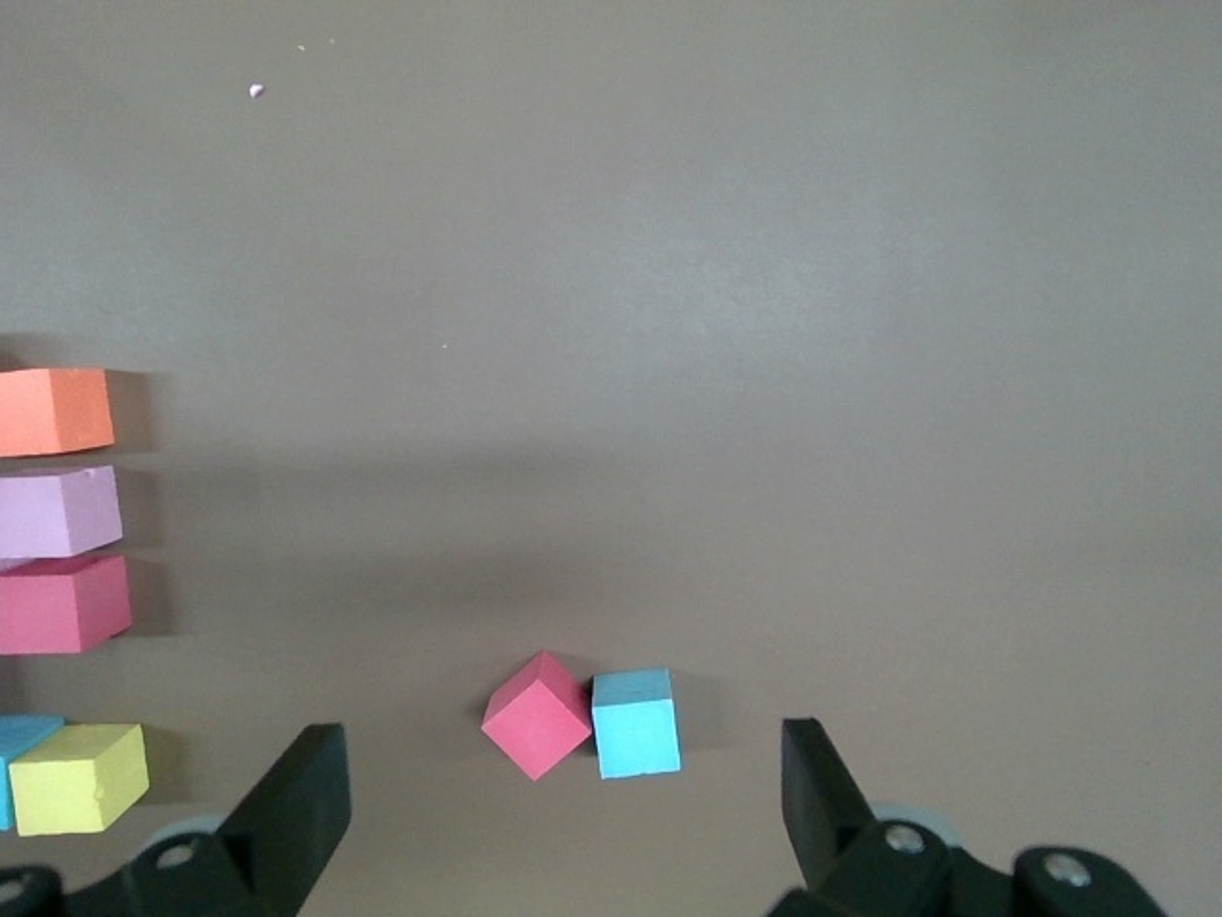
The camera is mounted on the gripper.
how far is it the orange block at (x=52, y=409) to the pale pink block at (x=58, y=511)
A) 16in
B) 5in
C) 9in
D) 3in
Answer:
D)
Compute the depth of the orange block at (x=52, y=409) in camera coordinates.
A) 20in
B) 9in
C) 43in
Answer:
A)
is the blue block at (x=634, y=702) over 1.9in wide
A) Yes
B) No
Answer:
A)
